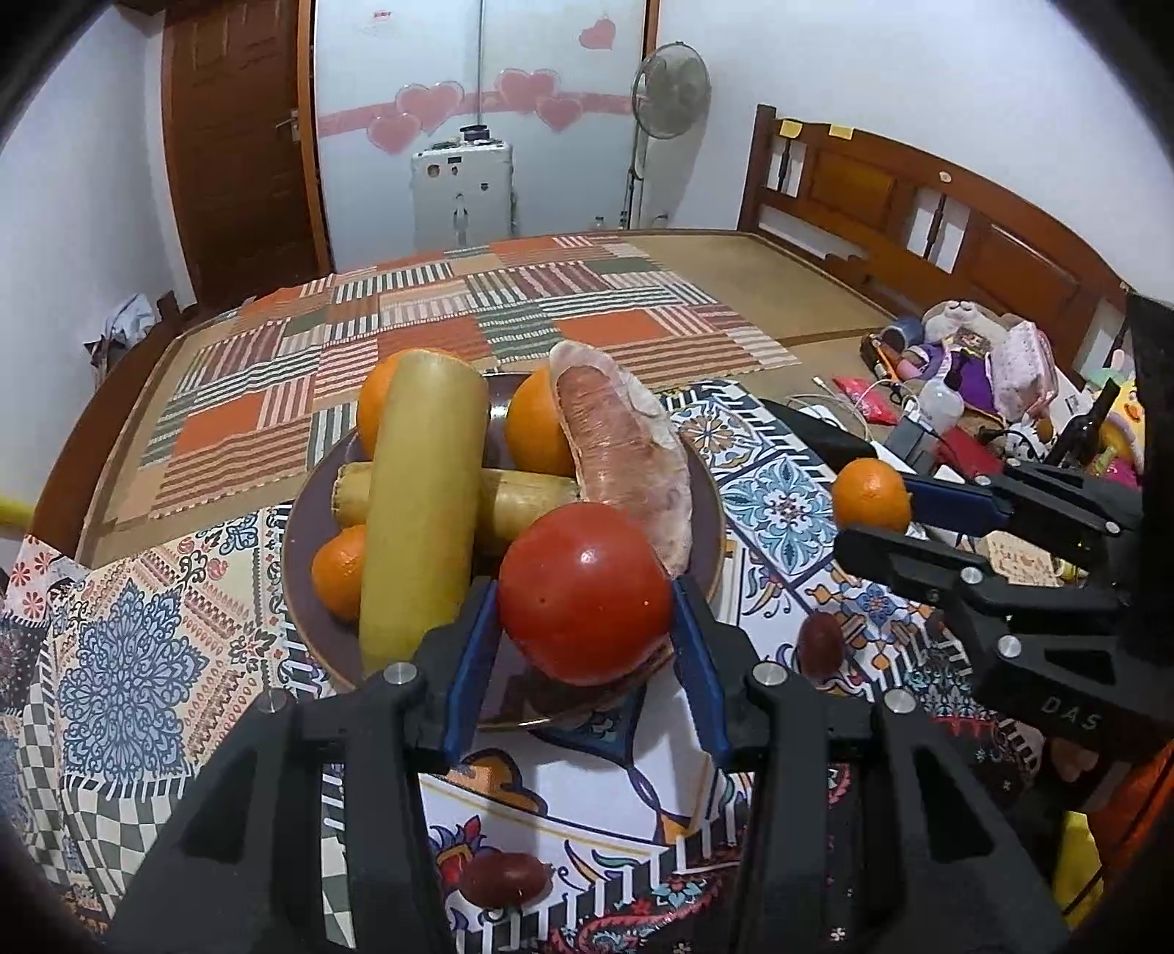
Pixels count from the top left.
Which statement about distance from the camera is true: the red tomato at <585, 591> is nearer or the peeled pomelo wedge is nearer?
[a] the red tomato is nearer
[b] the peeled pomelo wedge is nearer
Answer: a
To stretch a string straight from the camera to one object, which needs the shorter string, the peeled pomelo wedge or the red tomato at <585, 591>?
[a] the red tomato
[b] the peeled pomelo wedge
Answer: a
